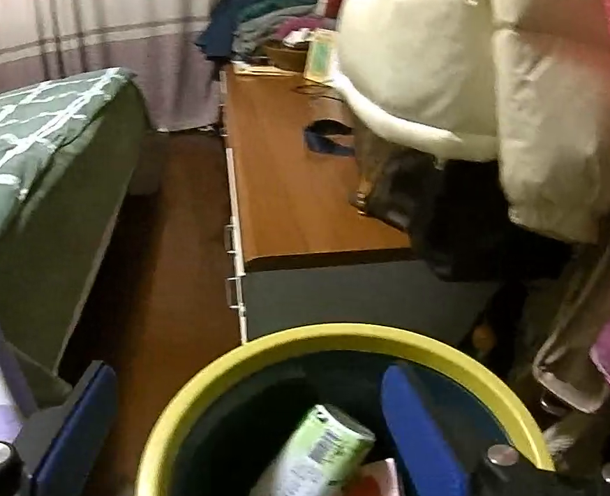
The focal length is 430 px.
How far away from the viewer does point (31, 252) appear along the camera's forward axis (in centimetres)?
75.3

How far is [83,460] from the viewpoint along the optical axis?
7.8cm

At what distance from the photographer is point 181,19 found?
7.716 feet

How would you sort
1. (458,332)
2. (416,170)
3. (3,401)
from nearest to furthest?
(3,401)
(416,170)
(458,332)

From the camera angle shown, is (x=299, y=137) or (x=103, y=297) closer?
(x=299, y=137)

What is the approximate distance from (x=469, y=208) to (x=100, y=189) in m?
1.16

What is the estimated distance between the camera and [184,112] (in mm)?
2619

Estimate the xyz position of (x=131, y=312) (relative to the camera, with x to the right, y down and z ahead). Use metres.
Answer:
(-0.574, 0.215, 1.333)

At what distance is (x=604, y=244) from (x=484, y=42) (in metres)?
0.17

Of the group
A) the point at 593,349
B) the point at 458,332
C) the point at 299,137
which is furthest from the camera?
the point at 299,137

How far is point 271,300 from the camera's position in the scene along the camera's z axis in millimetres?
599

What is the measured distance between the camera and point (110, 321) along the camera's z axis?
1.29 metres

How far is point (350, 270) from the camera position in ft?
1.96

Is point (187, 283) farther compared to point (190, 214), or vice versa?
point (190, 214)

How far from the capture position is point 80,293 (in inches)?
38.16

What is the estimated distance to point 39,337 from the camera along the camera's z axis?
738 mm

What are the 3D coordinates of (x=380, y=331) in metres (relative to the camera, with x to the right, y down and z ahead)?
(0.053, 0.057, 0.289)

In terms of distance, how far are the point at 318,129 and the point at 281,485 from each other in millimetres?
819

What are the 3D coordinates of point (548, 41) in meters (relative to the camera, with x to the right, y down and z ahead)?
(0.145, -0.118, 0.198)

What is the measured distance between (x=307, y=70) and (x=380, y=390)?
4.832ft

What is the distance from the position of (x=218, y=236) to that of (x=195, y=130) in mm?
1273

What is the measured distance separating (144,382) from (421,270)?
854 mm

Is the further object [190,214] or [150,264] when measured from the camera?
[190,214]
